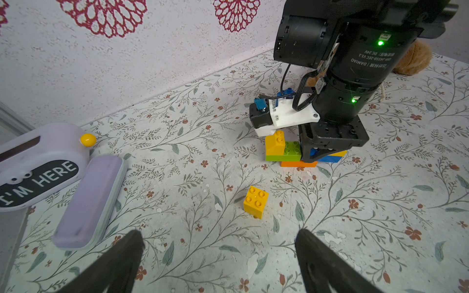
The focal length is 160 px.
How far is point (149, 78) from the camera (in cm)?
53.6
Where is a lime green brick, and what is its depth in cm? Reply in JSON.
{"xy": [292, 153], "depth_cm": 29.0}
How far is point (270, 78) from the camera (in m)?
0.504
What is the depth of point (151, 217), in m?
0.308
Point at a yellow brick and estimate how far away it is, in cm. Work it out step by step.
Position in the image: (256, 196)
Edge pixels: (245, 198), (265, 205)
Apparent size = sqrt((265 - 245)**2 + (205 - 198)**2) = 21 px
Physical size ~ 3.2 cm
Depth = focal length * physical size / apparent size = 160 * 3.2 / 21 = 24.4 cm
